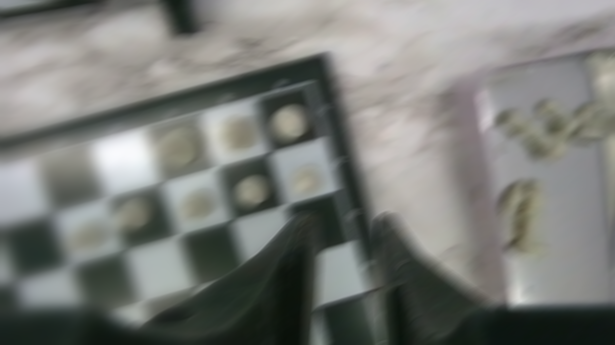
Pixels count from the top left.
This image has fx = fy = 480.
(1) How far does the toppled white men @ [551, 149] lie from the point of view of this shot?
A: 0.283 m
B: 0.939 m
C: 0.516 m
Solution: A
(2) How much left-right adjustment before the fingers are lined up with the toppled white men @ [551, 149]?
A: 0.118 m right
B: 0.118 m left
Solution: A
